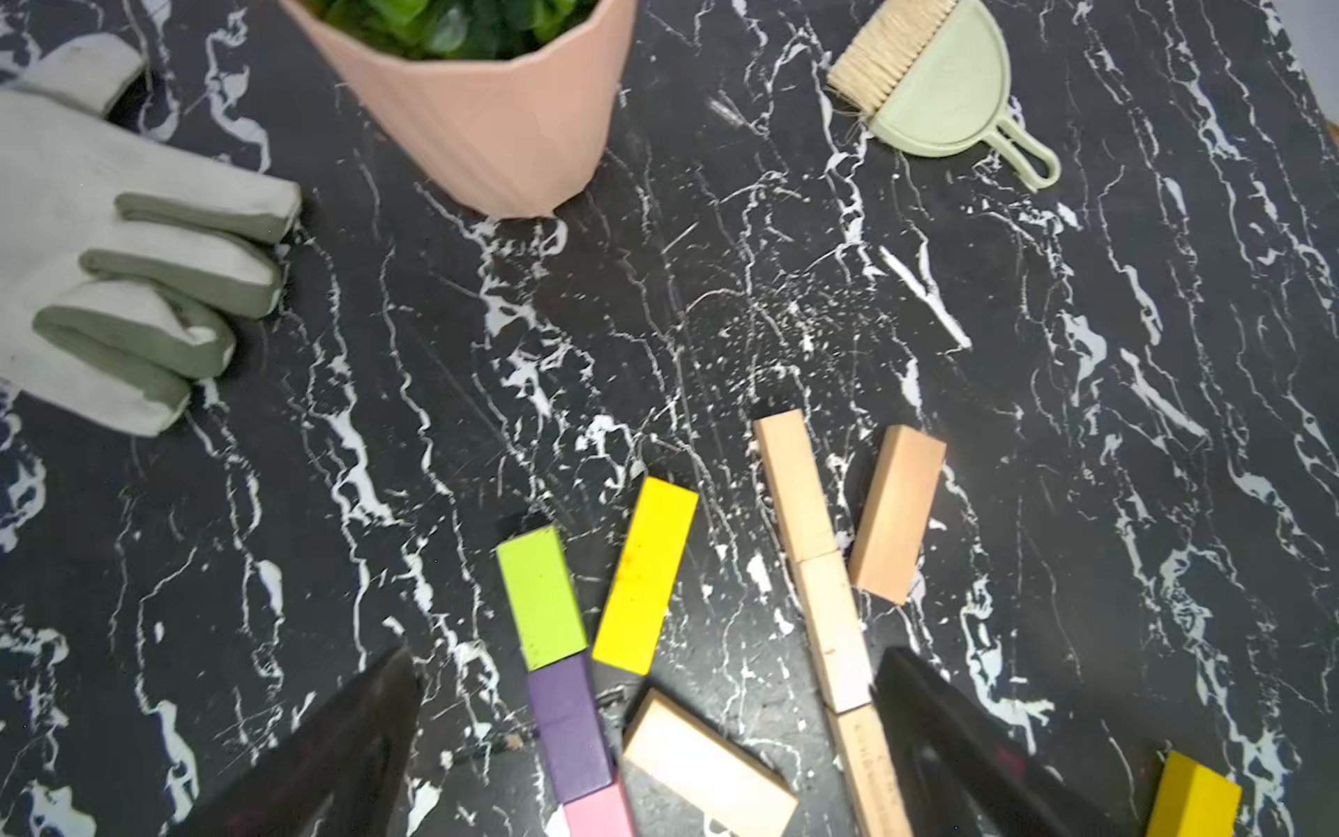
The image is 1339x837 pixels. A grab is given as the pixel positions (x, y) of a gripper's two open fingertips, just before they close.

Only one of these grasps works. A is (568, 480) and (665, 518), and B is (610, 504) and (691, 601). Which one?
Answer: B

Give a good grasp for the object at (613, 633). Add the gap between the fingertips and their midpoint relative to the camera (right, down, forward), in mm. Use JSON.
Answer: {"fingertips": [[599, 554], [689, 585]], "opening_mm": 52, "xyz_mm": [-6, 81, 255]}

